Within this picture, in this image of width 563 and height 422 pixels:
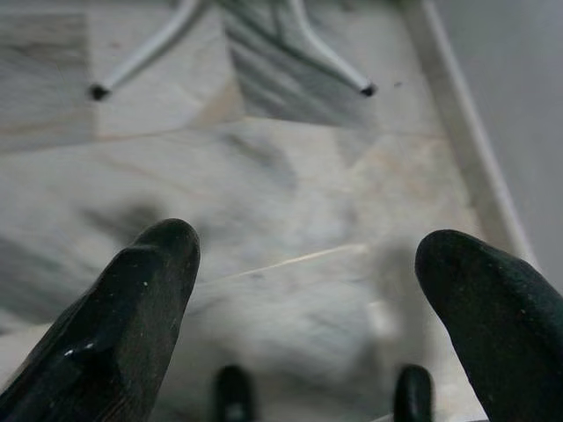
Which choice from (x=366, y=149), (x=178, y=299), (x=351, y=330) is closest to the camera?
(x=178, y=299)

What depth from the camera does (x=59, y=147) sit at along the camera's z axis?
0.771m

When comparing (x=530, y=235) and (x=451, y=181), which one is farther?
(x=451, y=181)

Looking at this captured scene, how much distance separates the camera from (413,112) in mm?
888

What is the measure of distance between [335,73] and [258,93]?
0.202 meters

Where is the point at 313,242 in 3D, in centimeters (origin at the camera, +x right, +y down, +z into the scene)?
(5.7, 6.5, 74.4)

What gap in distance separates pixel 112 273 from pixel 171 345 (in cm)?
2.6

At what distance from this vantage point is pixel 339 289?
0.724m

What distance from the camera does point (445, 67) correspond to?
85.8 centimetres

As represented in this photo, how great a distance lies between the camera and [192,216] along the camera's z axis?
2.342 ft

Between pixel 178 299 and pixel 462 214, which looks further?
pixel 462 214

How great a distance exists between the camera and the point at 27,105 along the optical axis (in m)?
0.786

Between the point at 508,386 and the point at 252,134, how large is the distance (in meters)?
0.762

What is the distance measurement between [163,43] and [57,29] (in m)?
0.284

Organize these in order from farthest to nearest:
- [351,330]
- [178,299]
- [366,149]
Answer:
[366,149], [351,330], [178,299]

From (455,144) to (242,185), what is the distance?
1.737 ft

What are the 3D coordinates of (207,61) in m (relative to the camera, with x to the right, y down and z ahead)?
(-0.180, -0.342, 0.815)

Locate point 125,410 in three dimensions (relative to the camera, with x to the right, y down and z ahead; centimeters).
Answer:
(-2.8, 3.5, 6.2)

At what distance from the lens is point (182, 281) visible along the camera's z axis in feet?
0.287

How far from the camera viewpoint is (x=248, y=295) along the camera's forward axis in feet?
2.224

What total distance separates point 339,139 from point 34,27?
0.741 meters

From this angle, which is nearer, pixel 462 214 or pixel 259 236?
pixel 259 236

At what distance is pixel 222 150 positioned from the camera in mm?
772
